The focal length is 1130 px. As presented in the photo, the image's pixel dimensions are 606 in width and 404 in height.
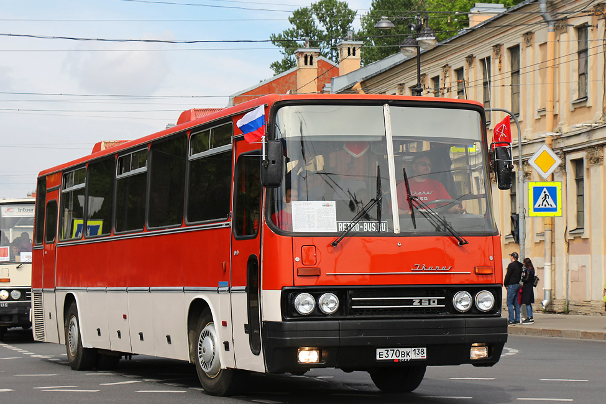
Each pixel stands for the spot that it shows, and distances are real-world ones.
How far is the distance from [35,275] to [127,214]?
5554 millimetres

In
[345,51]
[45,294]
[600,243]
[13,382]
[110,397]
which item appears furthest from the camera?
[345,51]

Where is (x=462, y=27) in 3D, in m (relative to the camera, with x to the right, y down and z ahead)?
(8.71, -9.54, 61.64)

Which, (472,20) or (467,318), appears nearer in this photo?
(467,318)

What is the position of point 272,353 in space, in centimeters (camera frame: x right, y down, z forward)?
(-29, 144, 1067)

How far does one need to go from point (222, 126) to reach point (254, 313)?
7.44 feet

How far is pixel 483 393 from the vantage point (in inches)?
495

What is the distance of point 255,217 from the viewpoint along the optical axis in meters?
11.1

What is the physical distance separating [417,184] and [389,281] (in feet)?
3.37

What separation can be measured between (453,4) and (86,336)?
4952cm

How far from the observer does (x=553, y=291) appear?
120ft

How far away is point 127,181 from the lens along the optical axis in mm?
14980

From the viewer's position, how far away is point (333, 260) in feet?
34.9

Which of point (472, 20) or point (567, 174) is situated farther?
point (472, 20)

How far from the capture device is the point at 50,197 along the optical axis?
19171mm

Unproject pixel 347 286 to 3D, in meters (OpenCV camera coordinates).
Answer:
(0.42, 0.80, 10.65)

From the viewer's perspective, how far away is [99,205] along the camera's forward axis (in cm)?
1618

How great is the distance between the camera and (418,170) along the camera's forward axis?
1112 centimetres

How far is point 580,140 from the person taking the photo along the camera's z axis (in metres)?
35.1

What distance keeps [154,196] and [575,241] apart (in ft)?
77.9

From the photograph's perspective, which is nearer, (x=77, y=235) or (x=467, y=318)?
(x=467, y=318)

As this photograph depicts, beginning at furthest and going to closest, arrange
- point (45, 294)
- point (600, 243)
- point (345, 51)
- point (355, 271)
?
point (345, 51) → point (600, 243) → point (45, 294) → point (355, 271)

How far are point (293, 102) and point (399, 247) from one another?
5.78 feet
